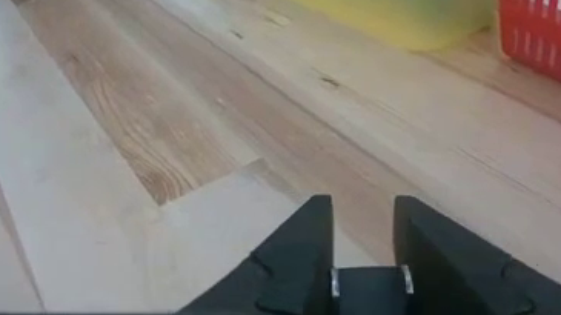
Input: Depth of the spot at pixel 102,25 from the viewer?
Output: Its depth is about 31.9 cm.
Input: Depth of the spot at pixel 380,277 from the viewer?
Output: Its depth is about 9.8 cm.
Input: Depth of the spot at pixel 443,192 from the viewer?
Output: Its depth is about 18.1 cm.
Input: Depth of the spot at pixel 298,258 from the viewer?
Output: Its depth is about 7.5 cm.
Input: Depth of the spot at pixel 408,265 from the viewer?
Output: Its depth is about 9.5 cm.
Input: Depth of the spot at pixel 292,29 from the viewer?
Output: Its depth is about 29.6 cm.
